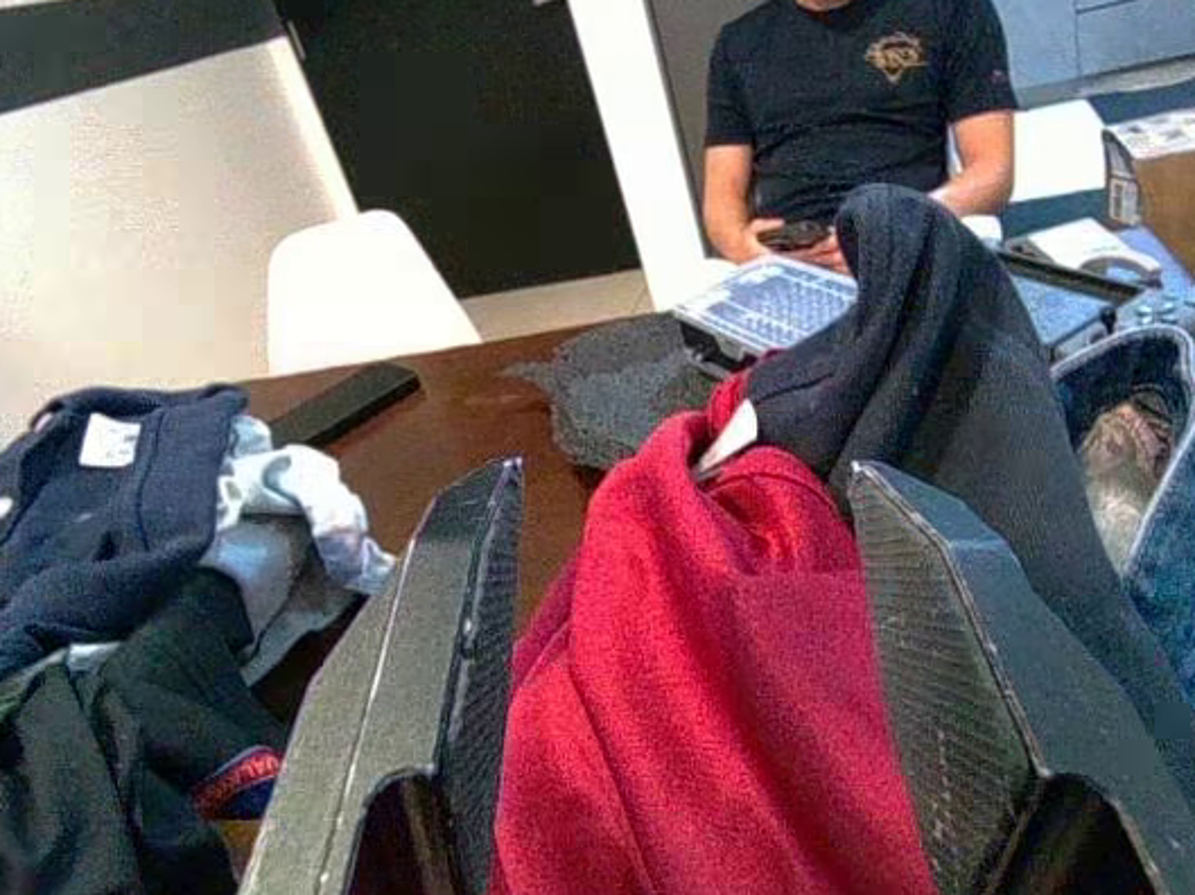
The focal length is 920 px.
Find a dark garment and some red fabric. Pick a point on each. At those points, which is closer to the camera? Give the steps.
Dark garment: pixel (845, 96), depth ≈ 127.6 cm
Red fabric: pixel (699, 767), depth ≈ 16.4 cm
Comparison: 16.4 < 127.6
Answer: red fabric
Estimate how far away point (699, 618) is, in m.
0.18
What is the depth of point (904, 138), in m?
1.26
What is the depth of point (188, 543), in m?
0.40
